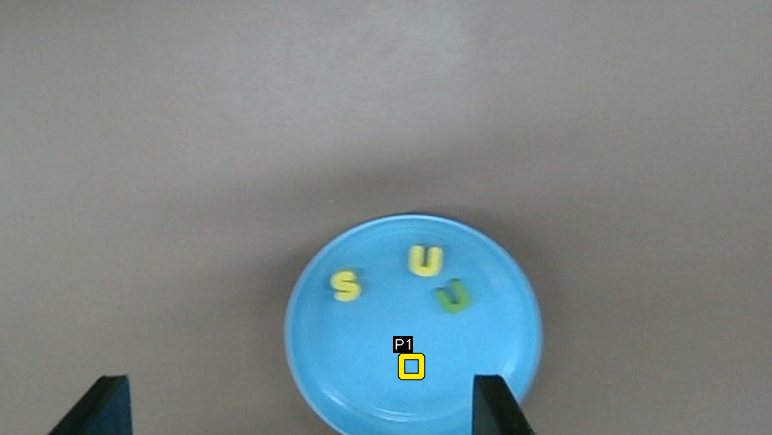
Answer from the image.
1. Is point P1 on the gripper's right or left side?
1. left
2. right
2.
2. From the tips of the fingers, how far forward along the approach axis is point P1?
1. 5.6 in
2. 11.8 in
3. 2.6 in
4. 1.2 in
2.
